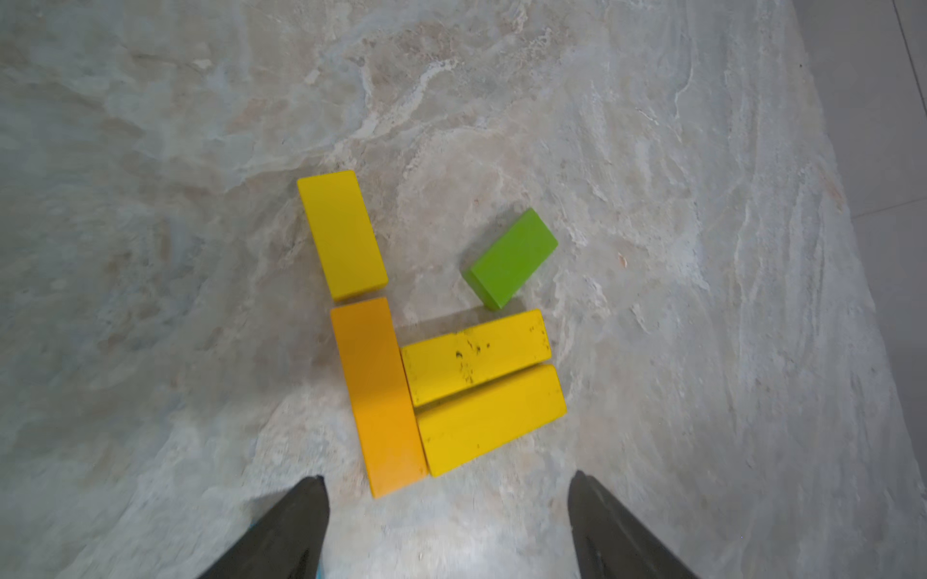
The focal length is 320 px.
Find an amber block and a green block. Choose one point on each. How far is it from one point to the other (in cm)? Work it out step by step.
Amber block: at (378, 396), depth ≈ 15.7 cm
Green block: at (511, 257), depth ≈ 20.3 cm
Offset in the image plane ≈ 10.0 cm
Depth offset = 20.3 − 15.7 = 4.6 cm
Total distance = √(offset in the image plane² + depth offset²) = √(10.0² + 4.6²) = 11.0 cm
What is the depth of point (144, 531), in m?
0.142
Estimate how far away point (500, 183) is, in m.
0.224
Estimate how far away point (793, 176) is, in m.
0.338
